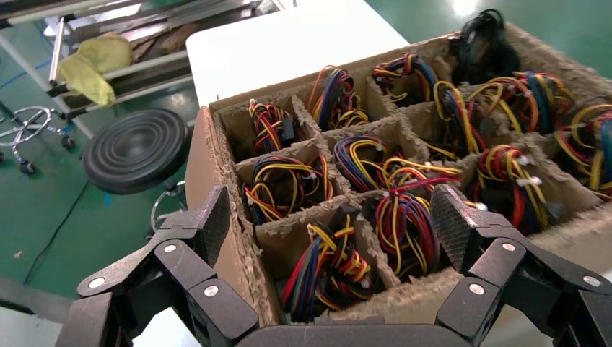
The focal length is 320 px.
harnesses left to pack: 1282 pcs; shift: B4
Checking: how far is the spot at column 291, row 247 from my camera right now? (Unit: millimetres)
278 millimetres

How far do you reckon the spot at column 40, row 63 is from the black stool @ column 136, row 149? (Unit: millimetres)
1853 millimetres

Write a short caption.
Bundles of colorful wires sit sorted in a divided cardboard box.

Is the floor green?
Yes, it's green.

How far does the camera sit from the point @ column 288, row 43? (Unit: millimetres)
930 millimetres

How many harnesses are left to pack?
There are 1282 pcs left to pack.

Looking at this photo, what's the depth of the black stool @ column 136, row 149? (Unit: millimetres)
976 millimetres

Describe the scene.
A cardboard box with dividers holds coiled bundles of red, yellow, black and blue wires, with dark gripper parts in front of it. Behind it are a white surface, a round black stool and a metal rack with a yellowish cloth on it. The floor is green and shiny.

